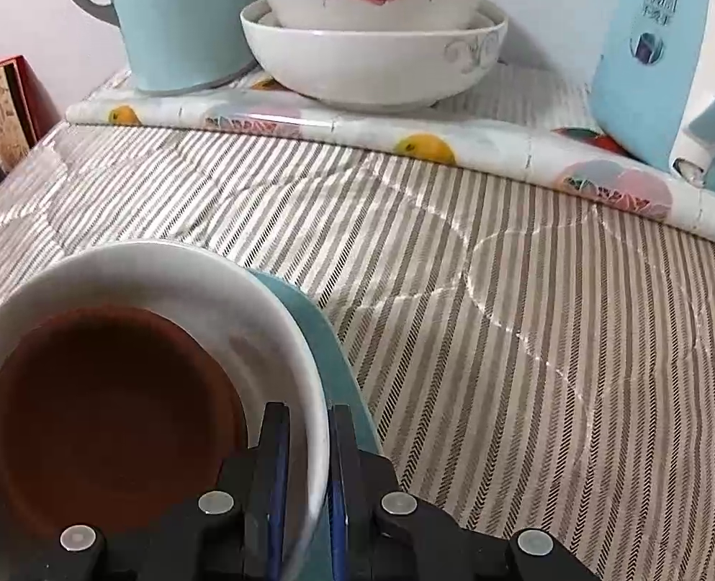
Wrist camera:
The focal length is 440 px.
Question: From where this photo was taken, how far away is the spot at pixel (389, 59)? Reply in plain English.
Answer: The distance from the camera to the spot at pixel (389, 59) comes out to 9.1 in.

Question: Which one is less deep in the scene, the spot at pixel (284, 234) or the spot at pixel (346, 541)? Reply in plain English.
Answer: Between the spot at pixel (346, 541) and the spot at pixel (284, 234), the nearer to the camera turns out to be the spot at pixel (346, 541).

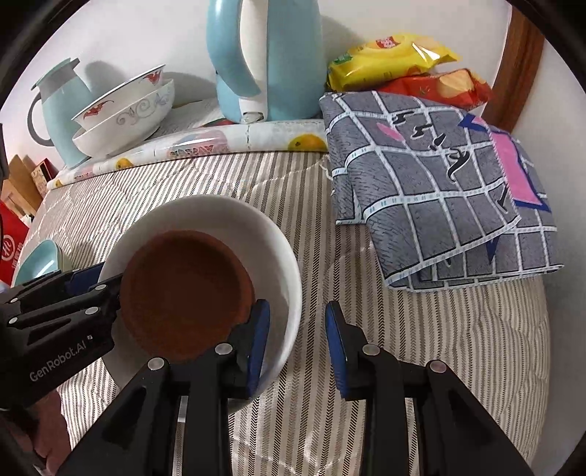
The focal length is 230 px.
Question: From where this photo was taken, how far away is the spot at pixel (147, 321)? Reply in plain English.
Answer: The distance from the camera to the spot at pixel (147, 321) comes out to 3.9 in.

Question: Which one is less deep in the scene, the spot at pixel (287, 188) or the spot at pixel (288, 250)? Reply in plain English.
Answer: Between the spot at pixel (288, 250) and the spot at pixel (287, 188), the nearer to the camera turns out to be the spot at pixel (288, 250).

